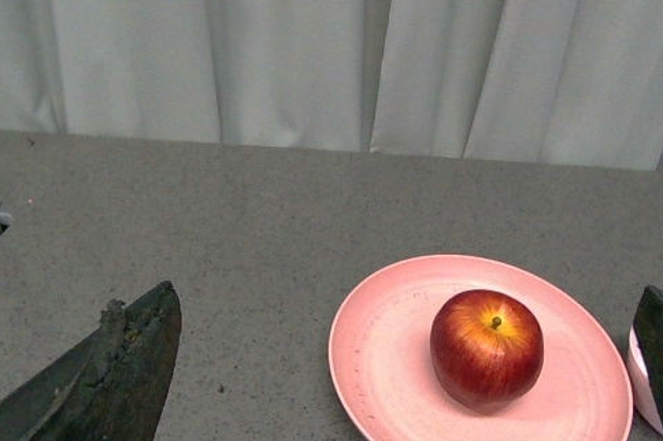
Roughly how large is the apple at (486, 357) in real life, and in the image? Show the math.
Physical span: about 8.5 cm
Endpoints: (486, 289), (486, 412)
Span in the image = 412 - 289 = 123 px
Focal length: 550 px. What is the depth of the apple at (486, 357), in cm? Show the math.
Depth = focal length * physical span / span in the image = 550 * 8.5 / 123 = 38.0 cm
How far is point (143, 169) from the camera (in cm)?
66.7
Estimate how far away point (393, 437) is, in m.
0.378
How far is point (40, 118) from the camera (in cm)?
73.5
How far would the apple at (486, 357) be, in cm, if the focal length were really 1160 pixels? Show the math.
Depth = focal length * physical span / span in the image = 1160 * 8.5 / 123 = 80.2 cm
